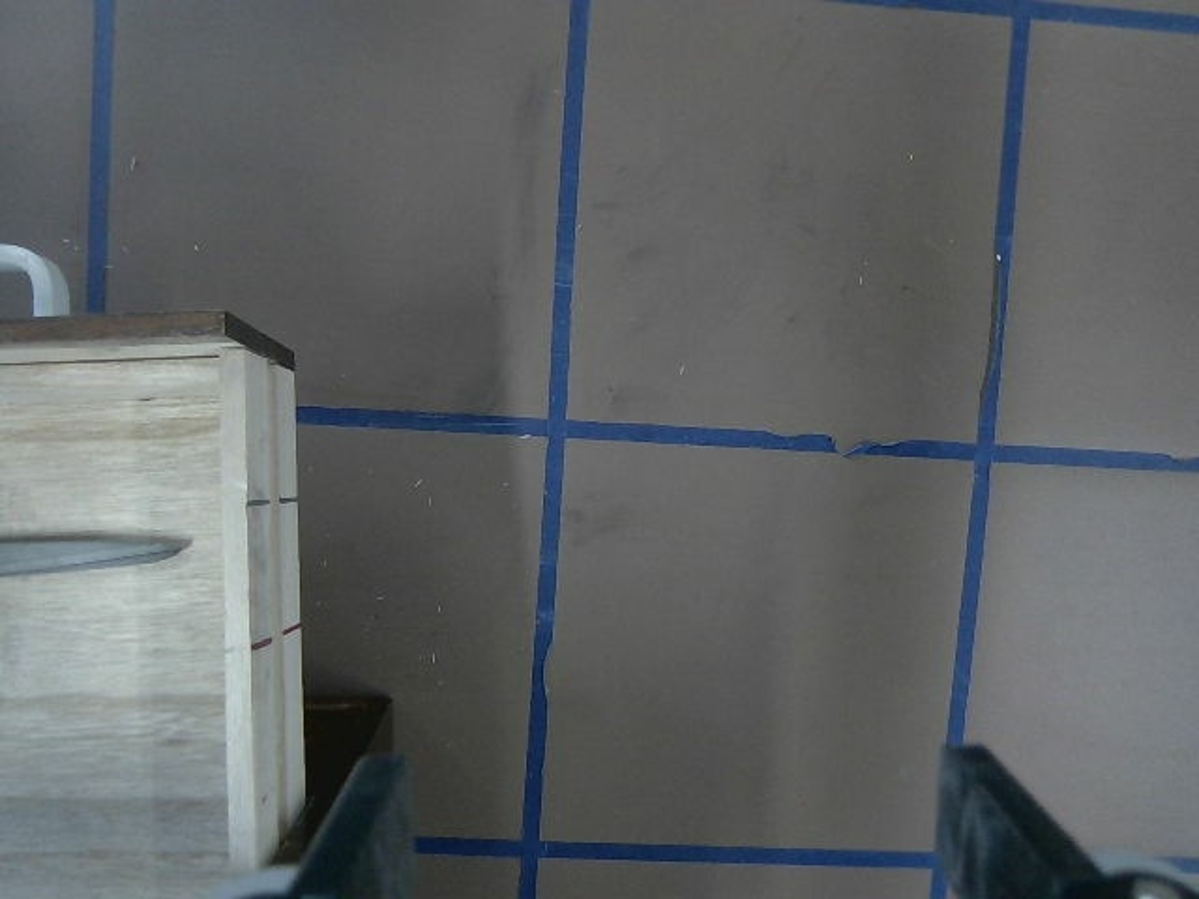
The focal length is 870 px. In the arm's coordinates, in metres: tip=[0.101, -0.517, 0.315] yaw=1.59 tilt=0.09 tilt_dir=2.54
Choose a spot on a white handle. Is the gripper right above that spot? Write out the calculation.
White handle: pixel (51, 300)
Where the gripper would land: (599, 542)
Error right in the picture ≈ -0.207 m
Error up in the picture ≈ 0.115 m
Picture right, in the arm's axes = (cos(yaw), sin(yaw)) = (cos(1.59), sin(1.59)) = (-0.019, 1.000)
Picture up, in the arm's axes = (-sin(yaw), cos(yaw)) = (-1.000, -0.019)
Move = error right · picture right + error up · picture up = -0.207 · (-0.019, 1.000) + 0.115 · (-1.000, -0.019) = (-0.111, -0.209) m
New position = tip + move = (0.101, -0.517) + (-0.111, -0.209) = (-0.010, -0.726) m
Distance to move = √((-0.111)² + (-0.209)²) = 0.237 m
Lined up (within 0.02 m)? 0.237 ≥ 0.02, so no
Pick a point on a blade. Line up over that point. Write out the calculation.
Blade: pixel (23, 553)
Where the gripper would land: (599, 542)
Error right in the picture ≈ -0.234 m
Error up in the picture ≈ 0.017 m
Picture right, in the arm's axes = (cos(yaw), sin(yaw)) = (cos(1.59), sin(1.59)) = (-0.019, 1.000)
Picture up, in the arm's axes = (-sin(yaw), cos(yaw)) = (-1.000, -0.019)
Move = error right · picture right + error up · picture up = -0.234 · (-0.019, 1.000) + 0.017 · (-1.000, -0.019) = (-0.013, -0.234) m
New position = tip + move = (0.101, -0.517) + (-0.013, -0.234) = (0.088, -0.751) m
Distance to move = √((-0.013)² + (-0.234)²) = 0.234 m
Already lined up (within 0.02 m)? 0.234 ≥ 0.02, so no
